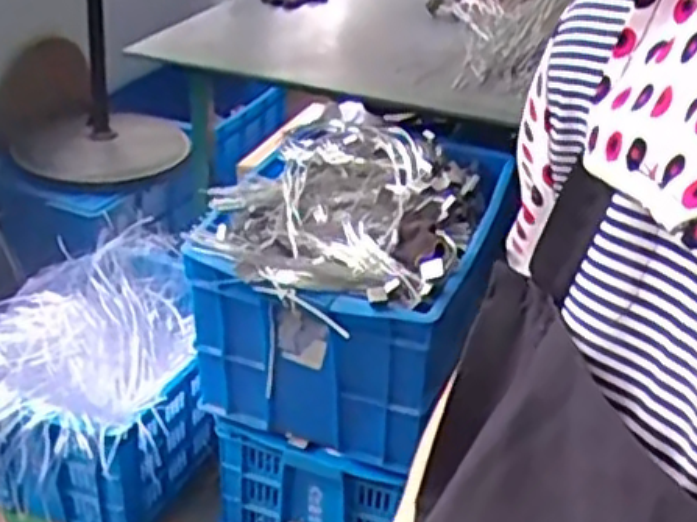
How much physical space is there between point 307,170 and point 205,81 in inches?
17.16

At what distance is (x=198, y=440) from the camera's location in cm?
172.8

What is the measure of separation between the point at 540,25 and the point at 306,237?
0.749 m

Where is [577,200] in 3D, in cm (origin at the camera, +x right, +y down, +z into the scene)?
(7.1, -1.9, 27.8)

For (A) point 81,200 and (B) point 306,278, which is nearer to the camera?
(B) point 306,278

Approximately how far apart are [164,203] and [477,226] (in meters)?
1.007

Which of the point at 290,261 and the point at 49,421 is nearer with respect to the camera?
the point at 290,261

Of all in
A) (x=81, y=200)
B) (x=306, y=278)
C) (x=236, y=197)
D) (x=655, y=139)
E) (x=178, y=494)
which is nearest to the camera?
(x=655, y=139)

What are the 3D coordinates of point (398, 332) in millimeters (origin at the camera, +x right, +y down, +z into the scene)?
(69, 99, 1245)

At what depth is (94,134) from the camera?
7.123 feet

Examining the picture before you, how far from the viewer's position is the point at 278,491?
1.567 metres

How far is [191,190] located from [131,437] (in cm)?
89.3

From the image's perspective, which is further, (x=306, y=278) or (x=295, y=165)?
(x=295, y=165)

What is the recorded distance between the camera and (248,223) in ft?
4.477

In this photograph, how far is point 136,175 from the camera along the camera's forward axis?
212.9cm

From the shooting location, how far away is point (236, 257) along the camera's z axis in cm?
129.6

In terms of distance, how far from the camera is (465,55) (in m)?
1.718

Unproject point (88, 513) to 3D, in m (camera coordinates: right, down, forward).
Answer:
(-0.467, 0.453, 1.637)

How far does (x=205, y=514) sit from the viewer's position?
5.746 ft

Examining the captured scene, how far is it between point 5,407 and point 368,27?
45.90 inches

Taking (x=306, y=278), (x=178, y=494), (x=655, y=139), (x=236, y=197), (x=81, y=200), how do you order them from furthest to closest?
(x=81, y=200)
(x=178, y=494)
(x=236, y=197)
(x=306, y=278)
(x=655, y=139)

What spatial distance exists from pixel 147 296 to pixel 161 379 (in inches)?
9.95

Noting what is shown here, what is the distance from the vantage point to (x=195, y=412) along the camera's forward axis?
1691 millimetres
